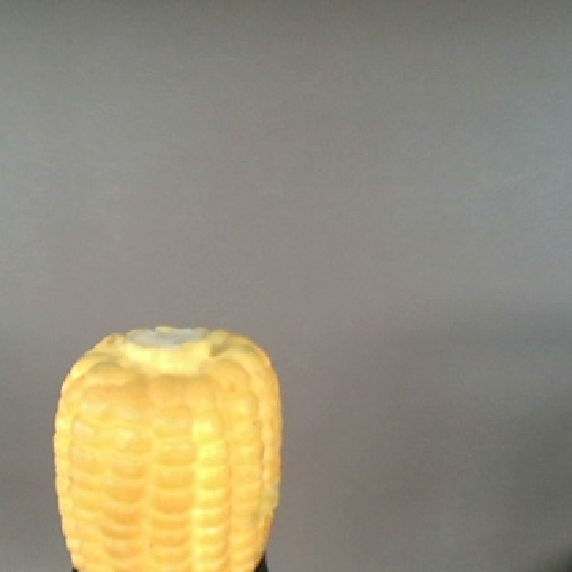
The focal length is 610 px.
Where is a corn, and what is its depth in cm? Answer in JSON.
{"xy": [169, 424], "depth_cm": 11.5}
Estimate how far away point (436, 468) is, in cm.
44.5
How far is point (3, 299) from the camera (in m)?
0.43
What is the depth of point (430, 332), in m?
0.42
